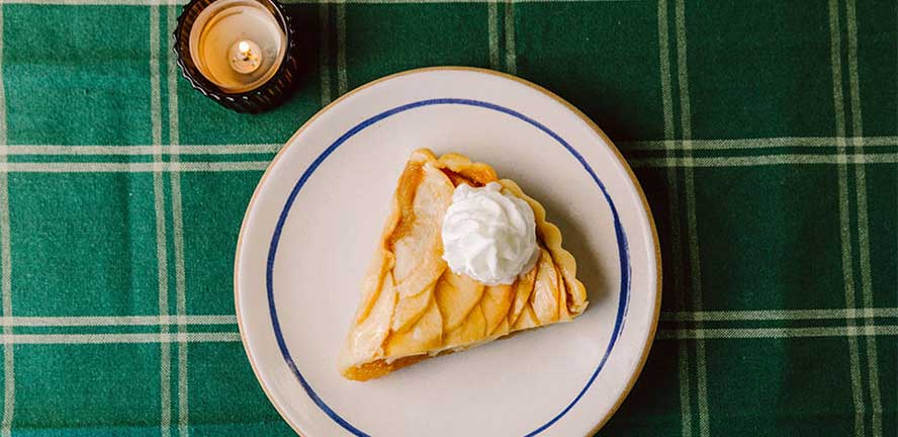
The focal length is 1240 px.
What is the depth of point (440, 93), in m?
0.626
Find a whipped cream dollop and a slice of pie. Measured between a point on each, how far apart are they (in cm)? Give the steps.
Whipped cream dollop: at (488, 235), depth ≈ 58.5 cm
Slice of pie: at (442, 294), depth ≈ 60.4 cm
Offset in the image plane ≈ 3.7 cm
Depth offset = 60.4 − 58.5 = 1.9 cm
Straight-line distance = √(offset in the image plane² + depth offset²) = √(3.7² + 1.9²) = 4.2 cm
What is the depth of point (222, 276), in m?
0.651
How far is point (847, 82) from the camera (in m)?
0.659
